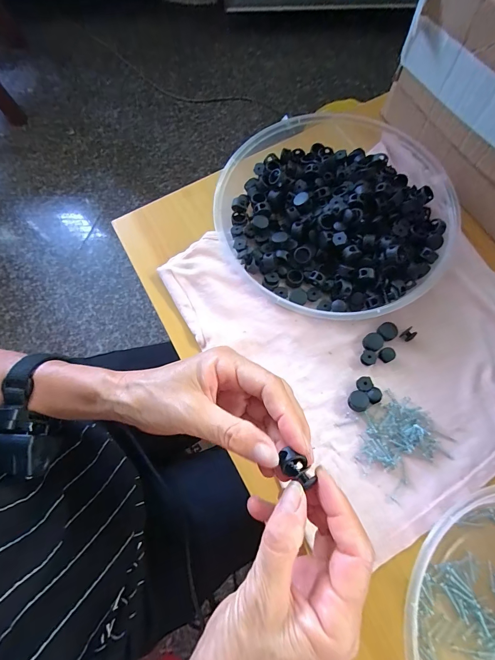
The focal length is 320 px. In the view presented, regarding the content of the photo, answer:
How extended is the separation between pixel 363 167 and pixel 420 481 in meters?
0.307

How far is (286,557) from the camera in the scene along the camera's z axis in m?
0.171

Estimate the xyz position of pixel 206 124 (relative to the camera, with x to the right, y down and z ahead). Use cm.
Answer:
(-13.8, -68.9, 108.3)

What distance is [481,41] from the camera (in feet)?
0.853

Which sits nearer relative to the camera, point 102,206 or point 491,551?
point 491,551

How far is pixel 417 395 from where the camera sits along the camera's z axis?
11.59 inches

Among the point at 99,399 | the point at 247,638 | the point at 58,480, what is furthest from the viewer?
the point at 58,480

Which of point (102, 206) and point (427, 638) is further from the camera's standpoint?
point (102, 206)

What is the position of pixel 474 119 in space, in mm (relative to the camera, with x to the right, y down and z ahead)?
(207, -191, 293)

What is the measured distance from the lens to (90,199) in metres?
1.019

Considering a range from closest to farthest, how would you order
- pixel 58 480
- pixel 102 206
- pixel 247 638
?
1. pixel 247 638
2. pixel 58 480
3. pixel 102 206

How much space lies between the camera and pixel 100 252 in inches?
37.76

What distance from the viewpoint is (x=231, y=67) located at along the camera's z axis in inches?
44.68

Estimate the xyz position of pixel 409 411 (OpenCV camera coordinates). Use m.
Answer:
(0.143, 0.072, 0.285)

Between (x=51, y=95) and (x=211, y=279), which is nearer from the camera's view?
(x=211, y=279)

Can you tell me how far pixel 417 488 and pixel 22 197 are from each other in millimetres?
1241

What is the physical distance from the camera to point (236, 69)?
111.9 cm

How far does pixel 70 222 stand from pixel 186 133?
1.573 ft

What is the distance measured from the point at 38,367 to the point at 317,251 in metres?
0.273

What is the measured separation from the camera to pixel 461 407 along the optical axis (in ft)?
0.951

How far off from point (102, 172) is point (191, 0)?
0.786 metres

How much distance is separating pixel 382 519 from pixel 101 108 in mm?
1382

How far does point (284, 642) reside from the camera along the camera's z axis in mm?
160
